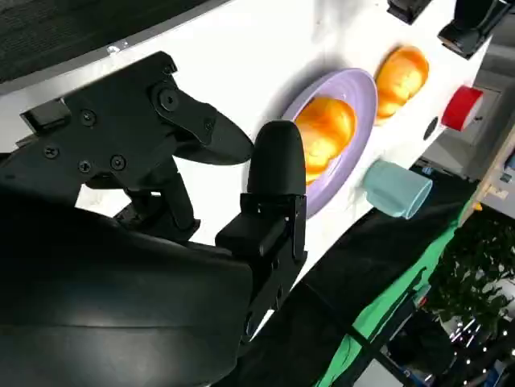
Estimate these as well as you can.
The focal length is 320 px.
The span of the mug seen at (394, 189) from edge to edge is 11 cm.
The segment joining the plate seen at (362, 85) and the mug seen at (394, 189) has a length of 23 cm.
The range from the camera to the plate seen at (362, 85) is 36 cm.
